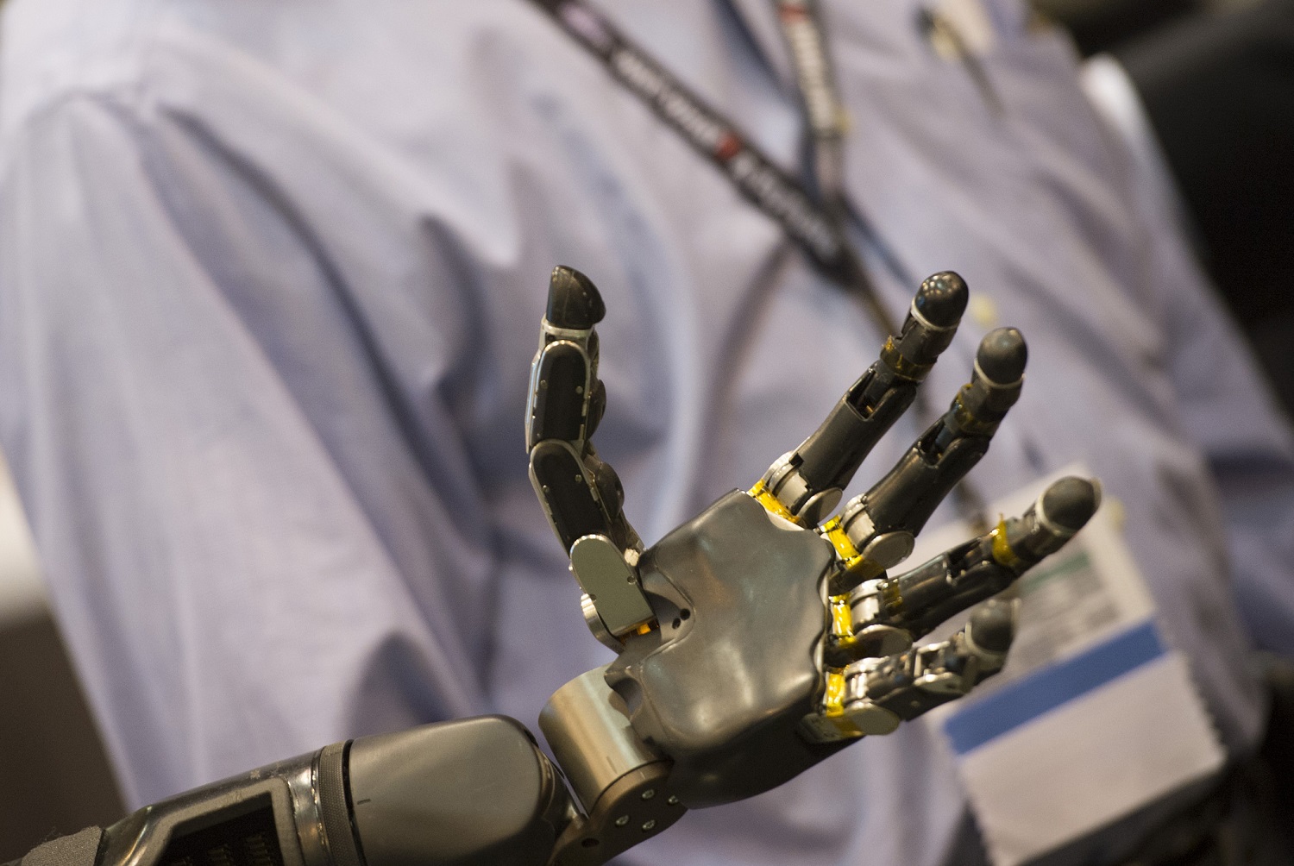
| Distance (the robotic hand @ [778, 575], the black rubber segment @ [567, 493]) | 77 mm. |
